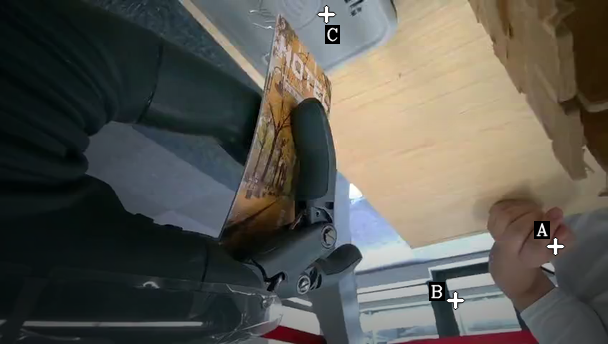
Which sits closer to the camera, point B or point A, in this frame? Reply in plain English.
Point A, it seems.

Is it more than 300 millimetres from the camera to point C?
no

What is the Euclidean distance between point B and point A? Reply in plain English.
Roughly 3206 millimetres in a straight line.

